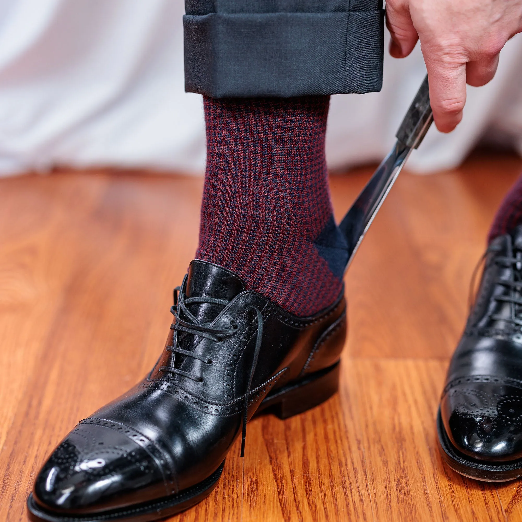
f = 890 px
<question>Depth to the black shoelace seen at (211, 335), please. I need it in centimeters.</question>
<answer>Estimated at 63.3 cm.</answer>
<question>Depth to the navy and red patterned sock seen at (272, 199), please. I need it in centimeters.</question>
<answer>Estimated at 66.2 cm.</answer>
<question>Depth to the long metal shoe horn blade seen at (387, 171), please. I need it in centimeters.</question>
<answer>Estimated at 73.4 cm.</answer>
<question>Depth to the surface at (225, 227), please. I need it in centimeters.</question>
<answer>Estimated at 66.8 cm.</answer>
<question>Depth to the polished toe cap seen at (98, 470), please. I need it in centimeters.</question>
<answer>Estimated at 57.4 cm.</answer>
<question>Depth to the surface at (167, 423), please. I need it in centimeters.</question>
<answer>Estimated at 60.4 cm.</answer>
